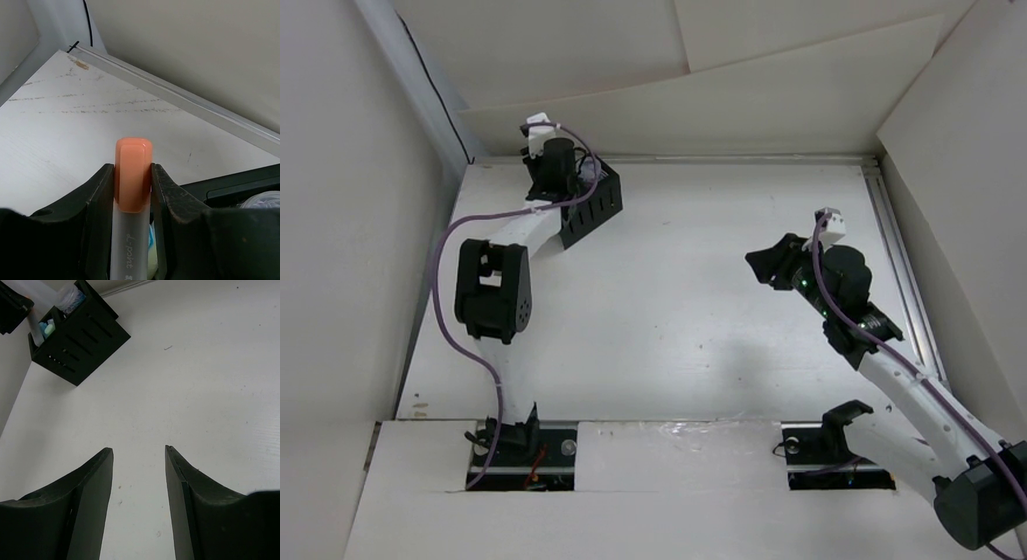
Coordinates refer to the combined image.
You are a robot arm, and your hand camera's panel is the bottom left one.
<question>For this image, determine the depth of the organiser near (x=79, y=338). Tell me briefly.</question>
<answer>Roughly 49.9 cm from the viewpoint.</answer>
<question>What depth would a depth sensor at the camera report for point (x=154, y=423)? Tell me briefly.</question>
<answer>The camera is 41.9 cm from point (x=154, y=423).</answer>
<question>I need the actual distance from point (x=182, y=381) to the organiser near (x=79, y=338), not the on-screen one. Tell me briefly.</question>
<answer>Roughly 24.8 cm.</answer>
